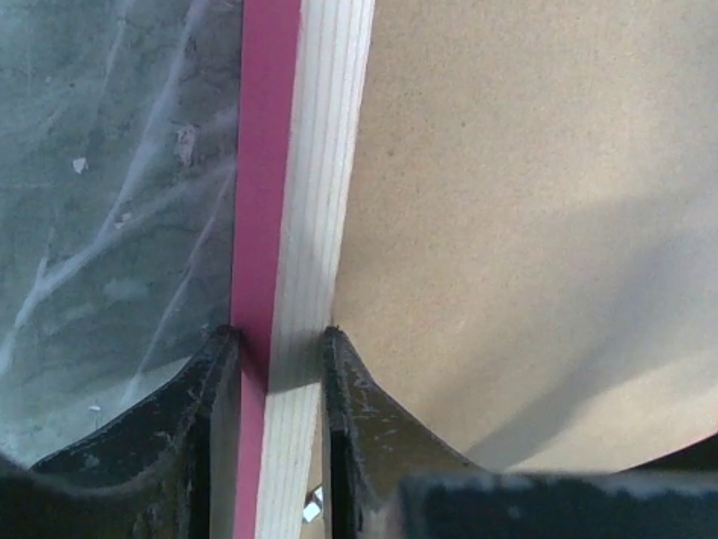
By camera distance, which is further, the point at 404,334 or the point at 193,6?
the point at 404,334

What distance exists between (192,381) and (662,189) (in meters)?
0.168

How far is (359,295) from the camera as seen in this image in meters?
0.157

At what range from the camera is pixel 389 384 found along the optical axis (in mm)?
184

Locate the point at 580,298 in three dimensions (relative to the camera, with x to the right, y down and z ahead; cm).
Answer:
(7.2, 0.9, 21.8)

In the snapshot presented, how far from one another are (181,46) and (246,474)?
3.97 inches

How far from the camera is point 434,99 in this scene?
0.454 ft

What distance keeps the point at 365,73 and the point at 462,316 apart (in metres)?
0.088

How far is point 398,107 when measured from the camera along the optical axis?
13.4 centimetres

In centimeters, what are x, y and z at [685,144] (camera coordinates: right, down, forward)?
(9.9, -3.8, 20.6)

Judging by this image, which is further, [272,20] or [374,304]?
[374,304]

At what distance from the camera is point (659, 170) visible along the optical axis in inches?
8.07

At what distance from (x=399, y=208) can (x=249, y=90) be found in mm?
46

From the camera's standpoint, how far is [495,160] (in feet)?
0.522

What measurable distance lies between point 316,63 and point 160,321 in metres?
0.065

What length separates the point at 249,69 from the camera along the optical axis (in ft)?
0.389

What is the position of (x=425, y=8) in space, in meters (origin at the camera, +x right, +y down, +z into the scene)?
(0.013, -0.050, 0.125)

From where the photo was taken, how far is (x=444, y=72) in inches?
5.35

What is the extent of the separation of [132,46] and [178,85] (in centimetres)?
1.1

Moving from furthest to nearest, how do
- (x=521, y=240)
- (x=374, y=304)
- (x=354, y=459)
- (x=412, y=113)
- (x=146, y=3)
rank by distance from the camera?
(x=521, y=240) > (x=374, y=304) > (x=412, y=113) > (x=146, y=3) > (x=354, y=459)

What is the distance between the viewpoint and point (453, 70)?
13.7cm

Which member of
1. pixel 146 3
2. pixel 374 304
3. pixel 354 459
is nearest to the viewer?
pixel 354 459

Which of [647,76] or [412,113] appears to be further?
[647,76]
